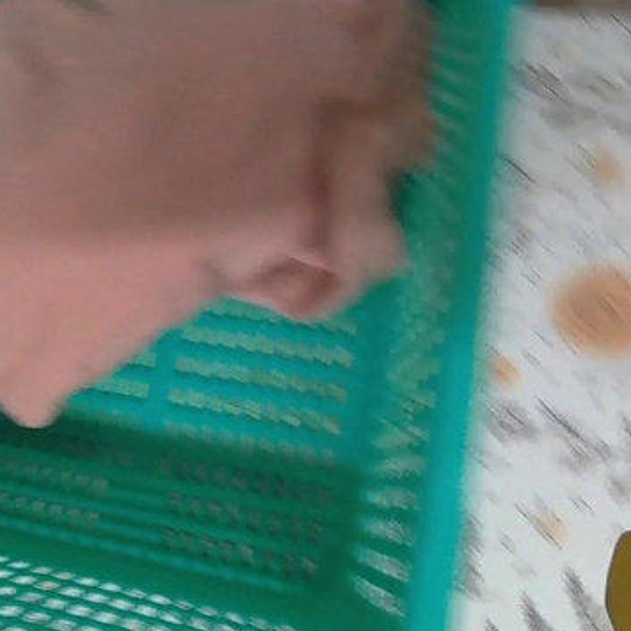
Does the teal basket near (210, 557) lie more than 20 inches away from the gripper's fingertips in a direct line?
nope

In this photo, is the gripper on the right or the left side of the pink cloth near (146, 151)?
right

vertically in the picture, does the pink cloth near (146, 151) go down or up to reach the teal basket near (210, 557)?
down

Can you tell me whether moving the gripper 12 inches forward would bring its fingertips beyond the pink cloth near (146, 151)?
yep

